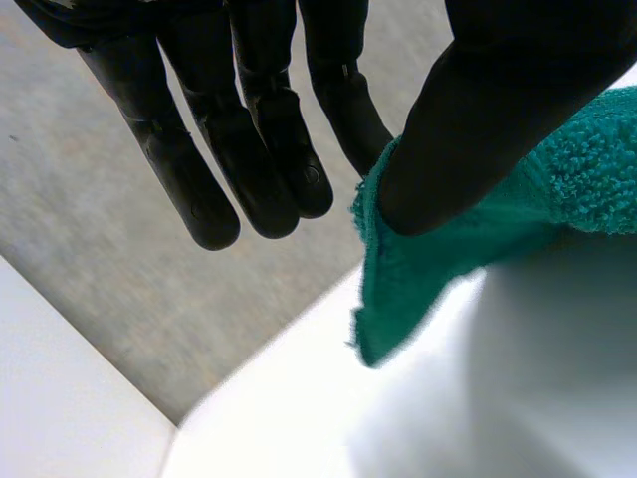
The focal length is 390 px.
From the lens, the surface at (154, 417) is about 23 in away.
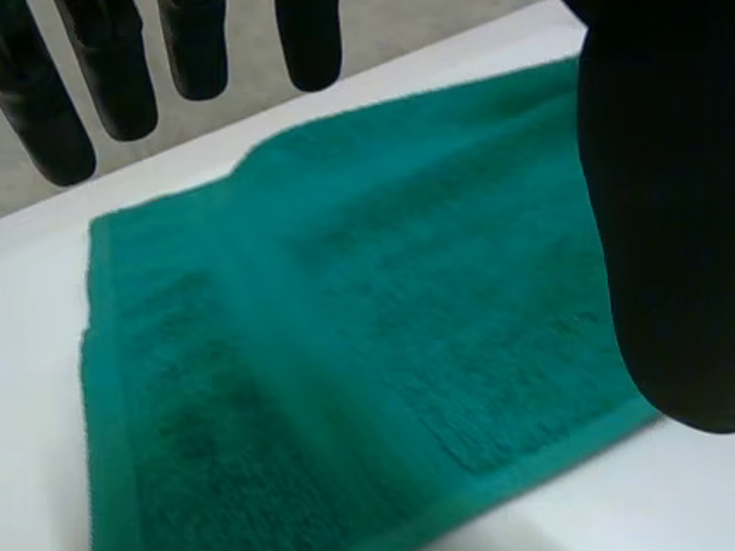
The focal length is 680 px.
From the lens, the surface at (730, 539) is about 6 in away.
